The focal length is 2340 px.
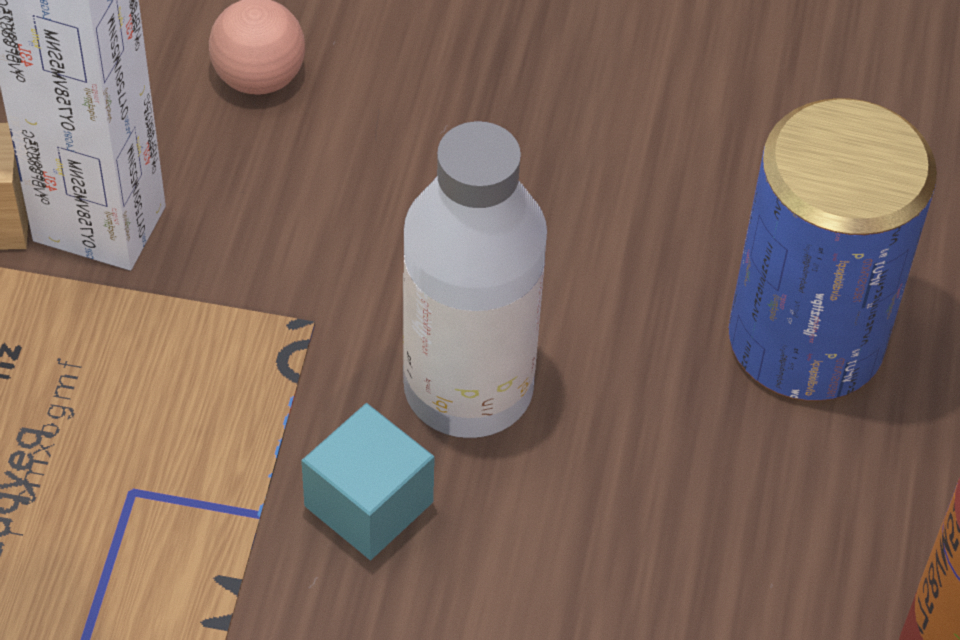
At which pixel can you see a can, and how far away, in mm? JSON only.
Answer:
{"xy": [829, 247], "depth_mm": 880}

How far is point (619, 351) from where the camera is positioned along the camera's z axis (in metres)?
0.981

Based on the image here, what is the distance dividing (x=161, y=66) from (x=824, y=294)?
13.28 inches

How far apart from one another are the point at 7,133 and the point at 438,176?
0.222m

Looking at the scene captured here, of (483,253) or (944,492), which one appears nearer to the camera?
(483,253)

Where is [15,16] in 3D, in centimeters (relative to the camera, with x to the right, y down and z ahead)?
(-17.5, -11.4, 88.2)

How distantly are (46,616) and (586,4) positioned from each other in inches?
15.38

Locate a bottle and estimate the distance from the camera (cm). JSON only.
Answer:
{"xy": [473, 286], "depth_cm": 86.8}

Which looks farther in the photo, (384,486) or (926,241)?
(926,241)

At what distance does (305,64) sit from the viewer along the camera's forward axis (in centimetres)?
106.7

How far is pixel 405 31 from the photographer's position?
108.0 centimetres

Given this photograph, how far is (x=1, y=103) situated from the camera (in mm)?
1048

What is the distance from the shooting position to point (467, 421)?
3.097 ft

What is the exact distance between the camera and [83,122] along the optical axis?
0.922 meters

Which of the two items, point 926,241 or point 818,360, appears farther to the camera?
point 926,241

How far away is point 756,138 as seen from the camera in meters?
1.049

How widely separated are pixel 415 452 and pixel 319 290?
0.117 metres

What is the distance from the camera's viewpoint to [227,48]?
102.6 cm

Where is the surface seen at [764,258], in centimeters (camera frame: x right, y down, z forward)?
(11.1, -2.4, 91.2)
